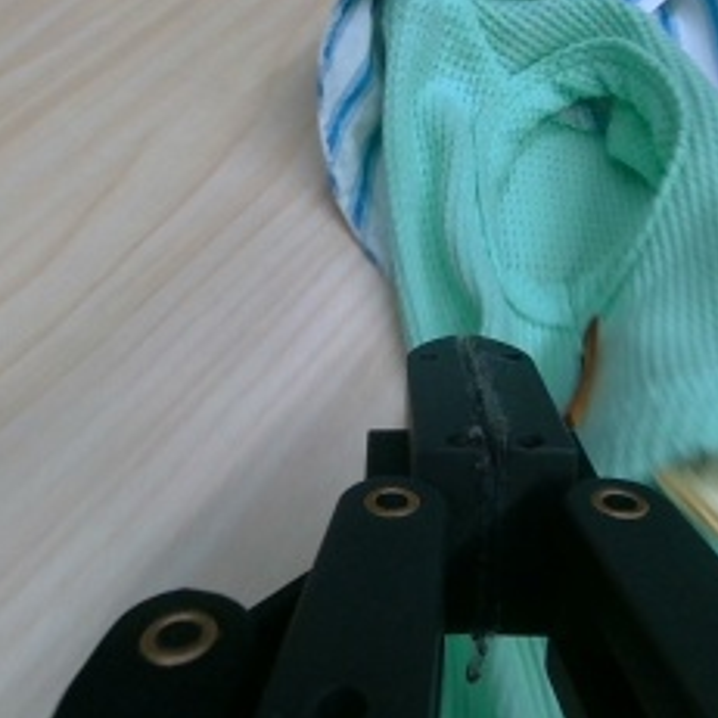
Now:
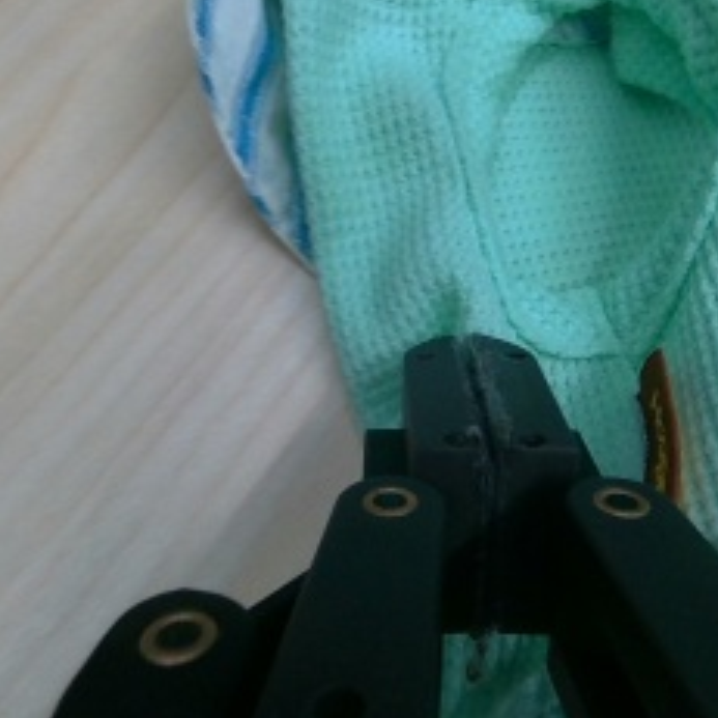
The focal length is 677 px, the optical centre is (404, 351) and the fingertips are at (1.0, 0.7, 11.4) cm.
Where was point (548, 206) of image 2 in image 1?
[539, 234]
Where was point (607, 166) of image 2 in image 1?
[587, 215]
